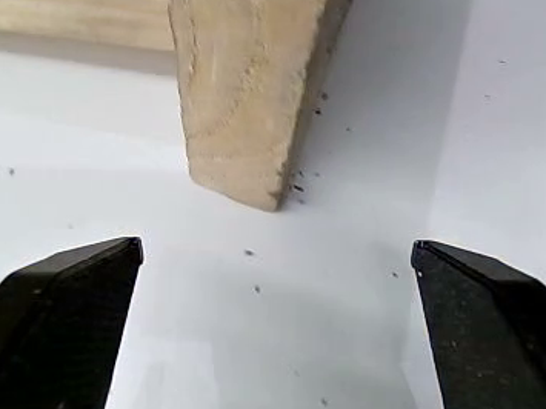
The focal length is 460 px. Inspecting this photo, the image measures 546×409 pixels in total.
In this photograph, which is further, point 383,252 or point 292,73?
point 383,252

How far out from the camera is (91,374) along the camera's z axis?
0.258 feet

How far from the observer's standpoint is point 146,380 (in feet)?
0.372

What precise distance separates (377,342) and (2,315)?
0.086 m

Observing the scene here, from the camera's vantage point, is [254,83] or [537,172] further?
[537,172]

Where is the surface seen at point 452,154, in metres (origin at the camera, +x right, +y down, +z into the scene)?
(0.056, -0.015, 0.143)

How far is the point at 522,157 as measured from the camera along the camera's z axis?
5.64 inches

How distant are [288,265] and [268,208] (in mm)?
17

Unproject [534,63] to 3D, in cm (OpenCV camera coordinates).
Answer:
(9.1, -4.9, 16.0)

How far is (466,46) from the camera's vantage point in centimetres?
16.2

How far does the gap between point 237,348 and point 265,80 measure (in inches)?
2.60

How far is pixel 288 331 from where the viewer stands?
11.9 cm

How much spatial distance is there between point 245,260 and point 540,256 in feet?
0.272

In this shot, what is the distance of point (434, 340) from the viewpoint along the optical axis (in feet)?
0.291

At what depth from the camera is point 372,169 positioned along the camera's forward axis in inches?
5.55

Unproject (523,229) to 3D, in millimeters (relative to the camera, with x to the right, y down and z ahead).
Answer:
(72, 7, 132)

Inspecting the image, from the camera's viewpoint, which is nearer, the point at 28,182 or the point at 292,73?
the point at 292,73

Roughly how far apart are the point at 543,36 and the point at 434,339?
0.133 meters

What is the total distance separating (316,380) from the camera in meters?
0.114

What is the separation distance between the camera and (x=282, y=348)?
118 millimetres
